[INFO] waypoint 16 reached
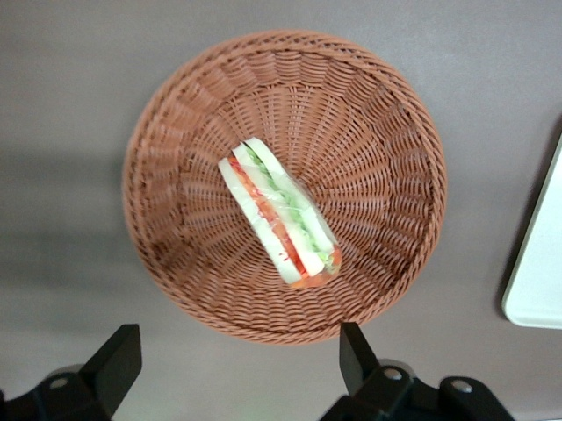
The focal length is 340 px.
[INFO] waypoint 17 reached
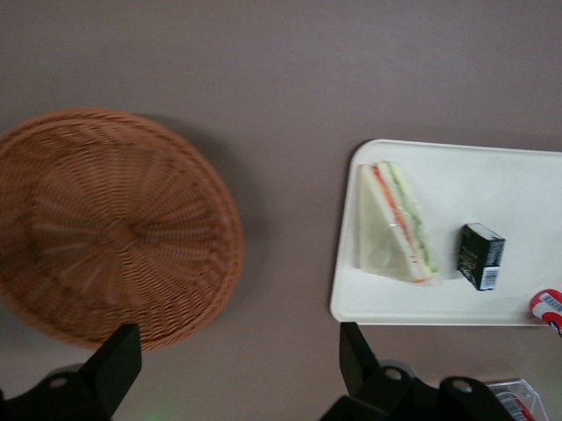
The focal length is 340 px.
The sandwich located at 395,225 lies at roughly forty-four centimetres from the camera.
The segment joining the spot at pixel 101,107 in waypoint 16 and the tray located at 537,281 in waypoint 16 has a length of fifty-two centimetres.
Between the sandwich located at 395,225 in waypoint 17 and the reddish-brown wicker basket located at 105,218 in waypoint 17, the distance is thirty-six centimetres.
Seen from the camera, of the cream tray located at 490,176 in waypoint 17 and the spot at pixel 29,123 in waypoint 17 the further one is the cream tray located at 490,176 in waypoint 17.
